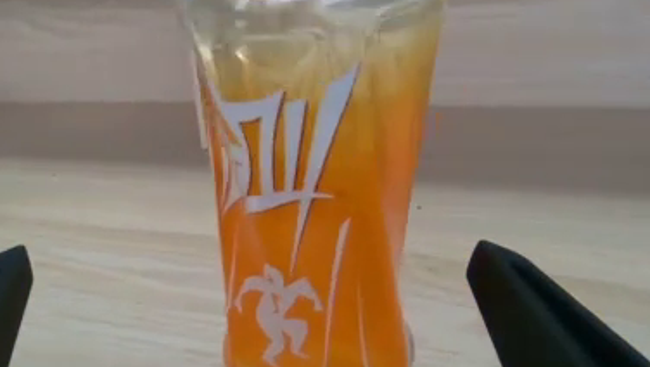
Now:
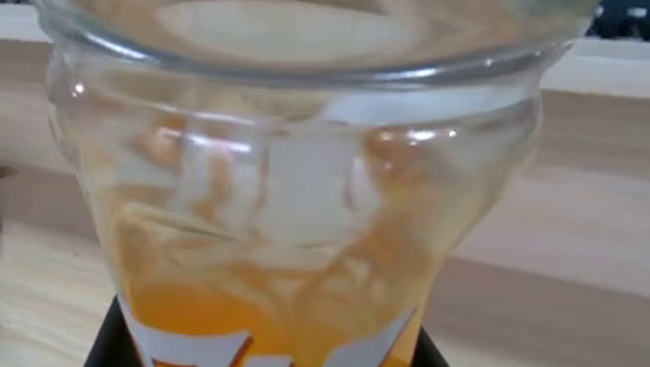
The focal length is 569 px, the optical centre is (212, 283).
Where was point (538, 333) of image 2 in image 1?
[557, 160]
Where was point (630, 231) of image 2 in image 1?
[647, 32]
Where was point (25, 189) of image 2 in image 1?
out of view
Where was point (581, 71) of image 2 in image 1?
out of view
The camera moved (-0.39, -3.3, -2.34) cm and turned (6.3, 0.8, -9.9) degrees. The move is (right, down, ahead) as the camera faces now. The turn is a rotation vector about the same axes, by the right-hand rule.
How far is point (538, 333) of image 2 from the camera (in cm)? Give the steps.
Same point in image 1: (557, 160)
Lens distortion: small
Without the rotation = (557, 160) rotated by (-6.3, -0.8, 9.9) degrees = (553, 283)
Shift in y = 283 - 333 = -50 px
Pixels from centre = 283 - 283 = 0 px
Depth = (focal length * move down - pixels from centre * move ahead) / shift = (569 * (-3.3) - 0 * (-2.34)) / (-50) = (-1877.7 - 0) / (-50) = -1877.7 / (-50) = 37.6 cm
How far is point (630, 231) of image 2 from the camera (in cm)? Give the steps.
Same point in image 1: (647, 32)
Lens distortion: small
Without the rotation = (647, 32) rotated by (-6.3, -0.8, 9.9) degrees = (650, 178)
Shift in y = 178 - 231 = -53 px
Pixels from centre = 178 - 283 = -105 px
Depth = (focal length * move down - pixels from centre * move ahead) / shift = (569 * (-3.3) - (-105) * (-2.34)) / (-53) = (-1877.7 - 245.7) / (-53) = -2123.4 / (-53) = 40.1 cm
